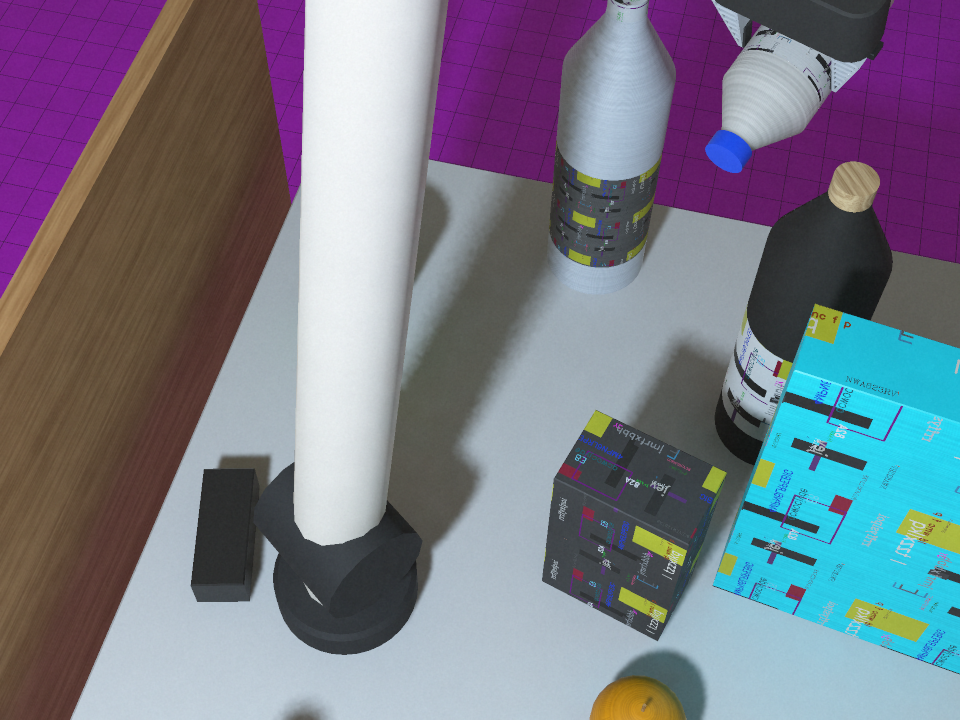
camera depth of the spot at pixel <612, 635> = 1022 millimeters
depth to the bottle located at <609, 149> = 1041 millimeters
the box located at <628, 523> camera distance = 898 millimeters
the spot at pixel <672, 200> distance from the block located at <225, 536> = 1430 millimeters
